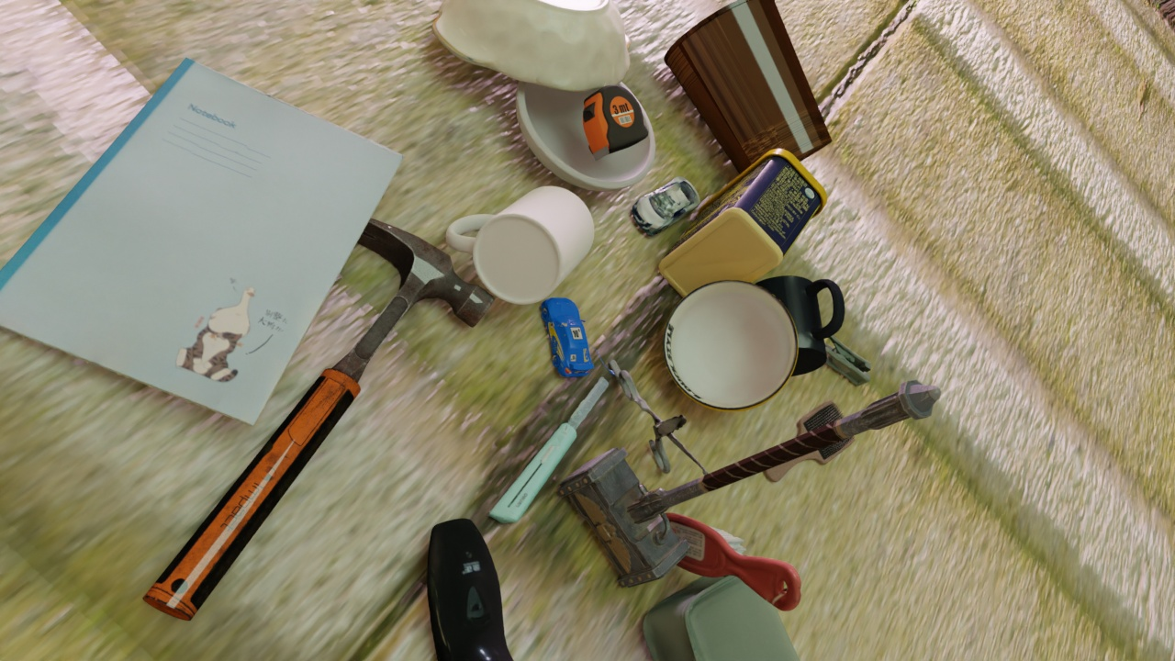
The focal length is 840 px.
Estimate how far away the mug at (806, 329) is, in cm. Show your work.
Edges: (777, 276), (814, 370)
Real span across the line of sight ≈ 9.8 cm
Apparent span = √((814 - 777)² + (370 - 276)²) = 101 px
Distance = focal length × real span / apparent span = 840 × 9.8 / 101 = 81.5 cm
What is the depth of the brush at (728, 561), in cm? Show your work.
Edges: (672, 527), (801, 582)
Real span across the line of sight ≈ 10.4 cm
Apparent span = √((801 - 672)² + (582 - 527)²) = 140 px
Distance = focal length × real span / apparent span = 840 × 10.4 / 140 = 62.4 cm
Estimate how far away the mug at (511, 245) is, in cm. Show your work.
Edges: (474, 269), (593, 221)
Real span across the line of sight ≈ 10.5 cm
Apparent span = √((593 - 474)² + (269 - 221)²) = 128 px
Distance = focal length × real span / apparent span = 840 × 10.5 / 128 = 68.9 cm
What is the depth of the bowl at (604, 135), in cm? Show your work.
Edges: (523, 136), (655, 136)
Real span across the line of sight ≈ 12.6 cm
Apparent span = 655 - 523 = 132 px
Distance = focal length × real span / apparent span = 840 × 12.6 / 132 = 80.2 cm
